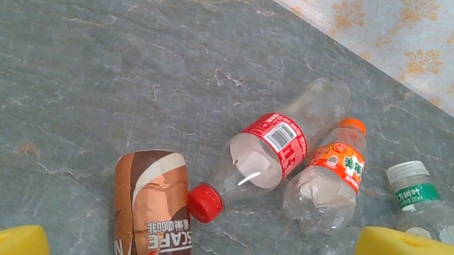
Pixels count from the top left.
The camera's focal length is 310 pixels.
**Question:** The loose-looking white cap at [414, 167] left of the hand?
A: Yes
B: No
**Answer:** B: No

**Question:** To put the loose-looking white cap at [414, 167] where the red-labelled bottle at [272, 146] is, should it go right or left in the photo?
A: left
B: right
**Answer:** A: left

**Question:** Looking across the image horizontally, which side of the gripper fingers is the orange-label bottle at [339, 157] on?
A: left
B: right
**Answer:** B: right

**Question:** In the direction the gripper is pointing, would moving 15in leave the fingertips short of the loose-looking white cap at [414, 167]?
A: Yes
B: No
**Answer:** B: No

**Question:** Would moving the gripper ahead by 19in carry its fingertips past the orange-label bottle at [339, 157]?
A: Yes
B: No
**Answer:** A: Yes

